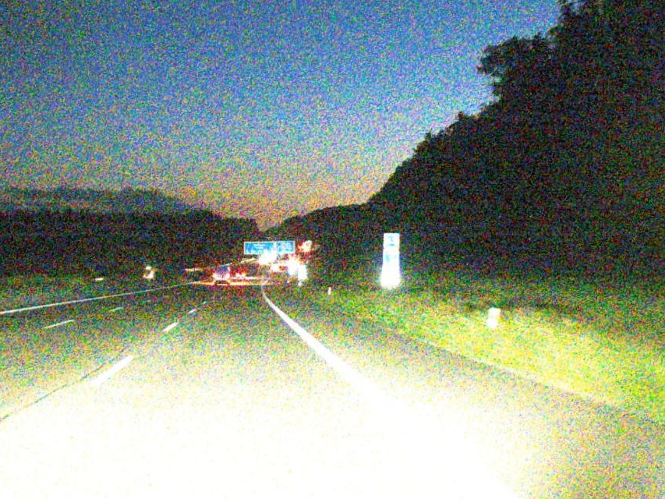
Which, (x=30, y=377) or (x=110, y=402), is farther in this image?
(x=30, y=377)

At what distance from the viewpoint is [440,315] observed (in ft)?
112

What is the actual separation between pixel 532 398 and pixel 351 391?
8.29 ft

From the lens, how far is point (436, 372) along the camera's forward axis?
2189 cm

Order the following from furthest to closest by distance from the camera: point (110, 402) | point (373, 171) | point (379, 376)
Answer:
point (373, 171), point (379, 376), point (110, 402)

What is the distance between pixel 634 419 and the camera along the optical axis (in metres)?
14.7

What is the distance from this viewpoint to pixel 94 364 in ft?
74.7

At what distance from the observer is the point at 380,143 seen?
5753 centimetres

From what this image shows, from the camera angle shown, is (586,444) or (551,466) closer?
(551,466)

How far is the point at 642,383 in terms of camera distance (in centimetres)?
1639

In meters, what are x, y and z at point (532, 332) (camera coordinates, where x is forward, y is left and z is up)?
(23.56, -3.71, -1.47)

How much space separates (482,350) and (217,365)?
5.70 meters

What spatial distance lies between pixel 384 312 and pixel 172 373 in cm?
2604

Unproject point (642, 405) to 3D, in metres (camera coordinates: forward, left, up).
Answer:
(15.55, -3.77, -1.82)

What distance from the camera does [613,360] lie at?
1801 centimetres

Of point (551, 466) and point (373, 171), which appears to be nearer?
point (551, 466)

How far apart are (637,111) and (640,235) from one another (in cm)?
1945

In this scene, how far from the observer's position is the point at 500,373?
21.7 meters

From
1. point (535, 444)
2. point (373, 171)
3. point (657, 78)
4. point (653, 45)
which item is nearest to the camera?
point (535, 444)

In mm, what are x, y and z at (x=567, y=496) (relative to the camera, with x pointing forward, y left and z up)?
(9299, -1716, -1726)

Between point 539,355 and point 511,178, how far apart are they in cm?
5242

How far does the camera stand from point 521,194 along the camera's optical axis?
59081mm

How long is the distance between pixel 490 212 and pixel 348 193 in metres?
14.5
